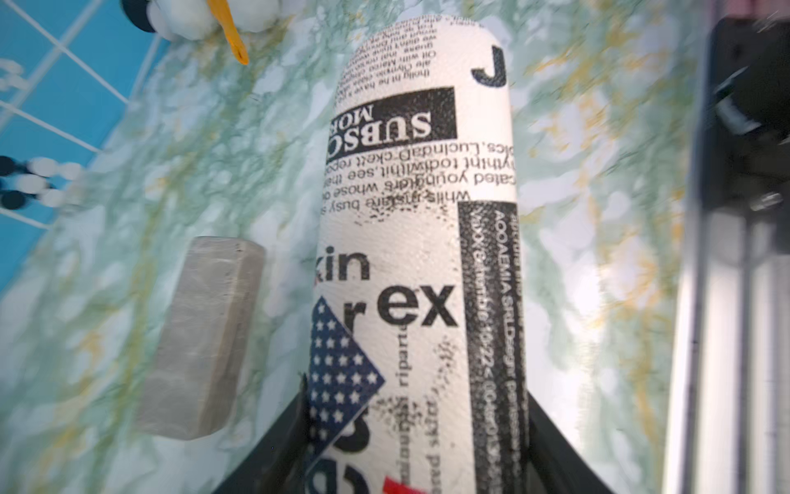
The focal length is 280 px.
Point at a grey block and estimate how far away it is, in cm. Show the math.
Location: (187, 395)
Edge pixels: (163, 328), (245, 348)
Span in the image = sqrt((245 - 163)**2 + (348 - 328)**2) = 84 px
Actual span ~ 7.7 cm
Distance from the camera = focal length * actual span / span in the image = 280 * 7.7 / 84 = 25.7 cm
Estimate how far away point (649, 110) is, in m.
0.28
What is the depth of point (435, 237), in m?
0.07
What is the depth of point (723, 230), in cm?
23.4
